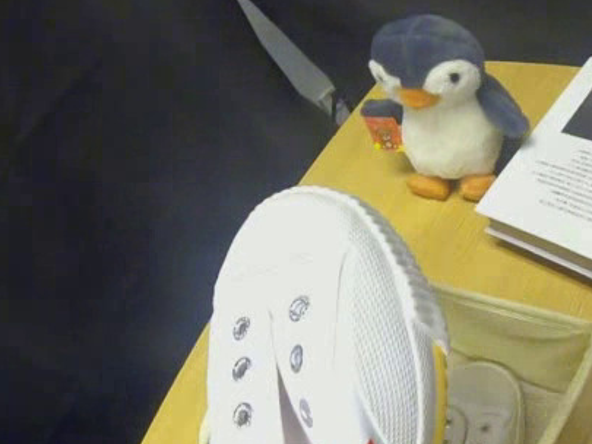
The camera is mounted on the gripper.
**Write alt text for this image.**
A white shoe in front of a wooden table with a toy penguin, a book and a beige box.

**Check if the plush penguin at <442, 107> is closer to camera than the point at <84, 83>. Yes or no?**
yes

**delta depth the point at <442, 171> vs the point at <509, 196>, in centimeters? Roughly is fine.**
10

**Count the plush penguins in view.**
There is one plush penguin.

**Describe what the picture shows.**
A white shoe is in the foreground above a beige box holding another shoe, with a plush penguin and a white book on a yellowish wooden table against a dark background.

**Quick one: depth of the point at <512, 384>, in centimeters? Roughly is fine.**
33

